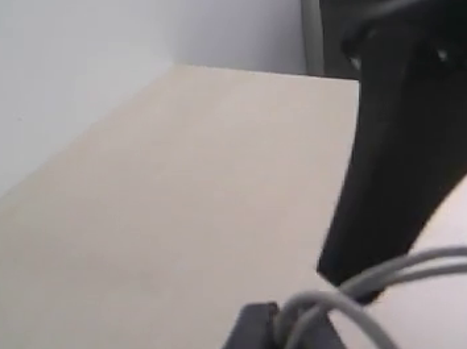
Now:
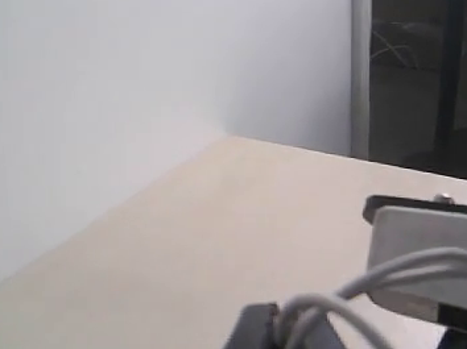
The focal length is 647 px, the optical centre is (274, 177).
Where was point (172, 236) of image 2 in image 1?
[125, 172]
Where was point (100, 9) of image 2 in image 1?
out of view
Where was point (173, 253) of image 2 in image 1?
[128, 189]
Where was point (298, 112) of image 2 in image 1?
[248, 37]
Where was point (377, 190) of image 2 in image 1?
[333, 107]
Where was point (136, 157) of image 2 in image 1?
[79, 94]
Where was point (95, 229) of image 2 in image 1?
[44, 173]
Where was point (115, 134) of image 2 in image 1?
[53, 72]
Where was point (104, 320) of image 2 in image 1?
[62, 262]
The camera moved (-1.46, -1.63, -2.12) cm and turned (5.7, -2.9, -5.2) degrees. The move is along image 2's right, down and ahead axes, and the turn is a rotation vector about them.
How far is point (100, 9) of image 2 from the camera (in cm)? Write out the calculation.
Match in image 1: out of view, so can't triangulate
Depth ≈ 81.2 cm
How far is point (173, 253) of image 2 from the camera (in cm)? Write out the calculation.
Match in image 1: (128, 189)
Lens distortion: small
Without the rotation = (128, 189) rotated by (-5.7, 2.9, 5.2) degrees = (158, 241)
Parallax in x = 158 - 173 = -15 px
Pixels from centre = 158 - 274 = -116 px
Depth = (focal length × move right - pixels from centre × move ahead) / parallax = (647 × (-1.46) - (-116) × (-2.12)) / (-15) = (-944.62 - 245.92) / (-15) = -1190.54 / (-15) = 79.4 cm
